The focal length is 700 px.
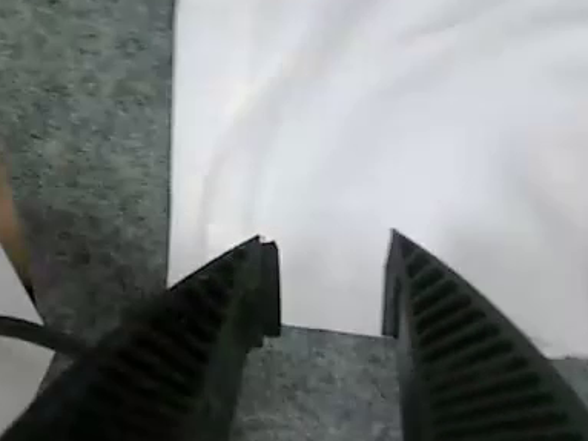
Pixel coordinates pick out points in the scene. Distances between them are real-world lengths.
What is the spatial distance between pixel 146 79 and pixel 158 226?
0.038 meters

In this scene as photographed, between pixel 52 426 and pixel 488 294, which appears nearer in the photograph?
pixel 52 426

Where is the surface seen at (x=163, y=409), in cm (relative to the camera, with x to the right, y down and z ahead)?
(-1.7, 2.4, 9.3)

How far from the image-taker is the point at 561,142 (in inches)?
6.20

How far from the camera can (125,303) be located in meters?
0.185

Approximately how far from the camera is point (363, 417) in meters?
0.204

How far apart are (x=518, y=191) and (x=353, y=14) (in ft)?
0.191

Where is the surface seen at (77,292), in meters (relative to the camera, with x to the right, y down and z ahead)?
(-0.055, 0.018, 0.183)

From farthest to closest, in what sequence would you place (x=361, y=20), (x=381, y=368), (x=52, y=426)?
(x=381, y=368) → (x=361, y=20) → (x=52, y=426)

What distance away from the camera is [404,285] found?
11.8cm

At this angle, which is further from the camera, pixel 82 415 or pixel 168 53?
pixel 168 53

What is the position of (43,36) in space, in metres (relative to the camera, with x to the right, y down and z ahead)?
(-0.053, -0.039, 0.148)

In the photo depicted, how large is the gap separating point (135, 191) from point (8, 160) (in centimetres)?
2.9

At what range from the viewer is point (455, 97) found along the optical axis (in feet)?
0.502

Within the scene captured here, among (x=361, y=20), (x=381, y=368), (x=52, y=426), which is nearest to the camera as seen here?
(x=52, y=426)

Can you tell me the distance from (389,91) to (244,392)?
9.6 cm

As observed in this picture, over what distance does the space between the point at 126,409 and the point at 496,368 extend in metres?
0.050

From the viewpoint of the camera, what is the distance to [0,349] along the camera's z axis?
163 mm

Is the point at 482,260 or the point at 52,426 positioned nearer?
the point at 52,426

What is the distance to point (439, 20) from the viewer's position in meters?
0.144

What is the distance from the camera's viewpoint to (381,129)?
0.518 ft

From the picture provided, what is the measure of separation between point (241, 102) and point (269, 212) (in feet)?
0.095

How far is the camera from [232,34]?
14.7 cm
